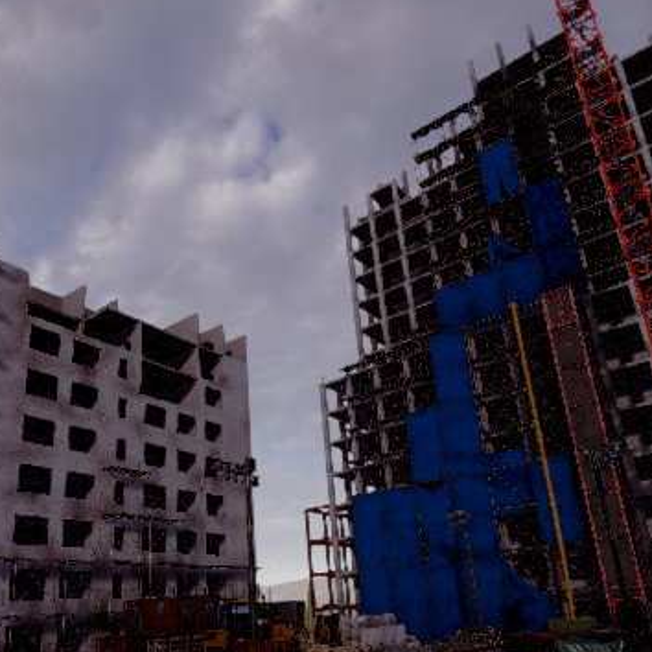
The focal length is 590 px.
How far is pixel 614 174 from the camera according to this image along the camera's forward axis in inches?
2812

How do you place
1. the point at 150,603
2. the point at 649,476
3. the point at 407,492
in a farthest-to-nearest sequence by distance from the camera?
1. the point at 407,492
2. the point at 649,476
3. the point at 150,603

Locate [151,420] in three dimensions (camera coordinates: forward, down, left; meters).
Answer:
(61.94, 10.43, 18.93)

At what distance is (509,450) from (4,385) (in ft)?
151

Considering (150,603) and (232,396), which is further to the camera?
(232,396)

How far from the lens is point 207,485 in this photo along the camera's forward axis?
5857cm

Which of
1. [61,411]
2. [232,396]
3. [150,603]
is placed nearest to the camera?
[150,603]

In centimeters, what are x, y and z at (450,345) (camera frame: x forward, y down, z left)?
(6627, 256, -1346)

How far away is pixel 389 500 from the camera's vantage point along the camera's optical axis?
63564mm

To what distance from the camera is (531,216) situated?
70.9 metres

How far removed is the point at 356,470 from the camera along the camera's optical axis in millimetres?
69089

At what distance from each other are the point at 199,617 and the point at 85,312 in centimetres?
3619

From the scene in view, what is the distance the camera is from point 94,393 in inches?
2078

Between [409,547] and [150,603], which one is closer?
[150,603]

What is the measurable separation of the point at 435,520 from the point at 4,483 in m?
40.9

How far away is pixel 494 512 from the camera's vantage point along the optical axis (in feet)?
187

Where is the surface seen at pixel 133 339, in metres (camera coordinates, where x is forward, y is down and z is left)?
(58.74, 1.61, 19.49)

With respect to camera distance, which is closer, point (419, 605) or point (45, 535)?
point (45, 535)

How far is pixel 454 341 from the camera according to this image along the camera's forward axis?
66173 mm

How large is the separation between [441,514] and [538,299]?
25605 mm

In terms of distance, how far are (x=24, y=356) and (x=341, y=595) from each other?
4303cm

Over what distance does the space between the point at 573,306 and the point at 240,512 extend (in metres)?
39.3

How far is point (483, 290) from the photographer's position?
70946 mm
